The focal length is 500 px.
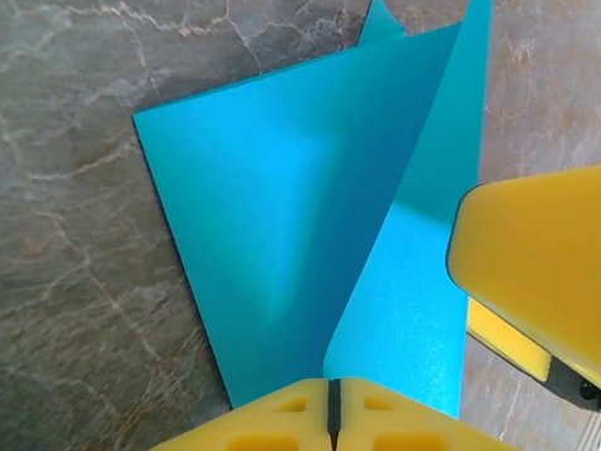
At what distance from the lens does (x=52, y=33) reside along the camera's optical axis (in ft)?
0.215

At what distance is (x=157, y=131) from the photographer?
0.076 meters

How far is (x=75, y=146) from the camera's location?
2.74 inches

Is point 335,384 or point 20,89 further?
point 335,384

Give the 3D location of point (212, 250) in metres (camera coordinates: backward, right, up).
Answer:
(-0.081, -0.014, -0.004)

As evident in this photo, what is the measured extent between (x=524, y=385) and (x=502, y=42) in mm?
192

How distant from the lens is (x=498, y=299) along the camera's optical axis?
2.64 inches

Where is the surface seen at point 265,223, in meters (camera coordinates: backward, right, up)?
(-0.084, -0.006, 0.000)

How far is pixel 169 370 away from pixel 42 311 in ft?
0.083

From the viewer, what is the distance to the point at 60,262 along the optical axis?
0.070m

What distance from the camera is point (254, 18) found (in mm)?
90

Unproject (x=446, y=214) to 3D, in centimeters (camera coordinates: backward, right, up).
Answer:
(-10.2, 3.1, 0.2)

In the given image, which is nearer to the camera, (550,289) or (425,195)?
(550,289)

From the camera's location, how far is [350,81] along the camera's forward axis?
93 mm

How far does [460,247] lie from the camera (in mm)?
72

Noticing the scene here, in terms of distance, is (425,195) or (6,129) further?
(425,195)

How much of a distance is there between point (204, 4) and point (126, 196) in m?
0.034

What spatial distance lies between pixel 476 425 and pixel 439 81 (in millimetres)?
174

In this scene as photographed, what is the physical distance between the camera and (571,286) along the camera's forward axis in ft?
0.199

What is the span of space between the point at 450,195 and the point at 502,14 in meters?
0.113
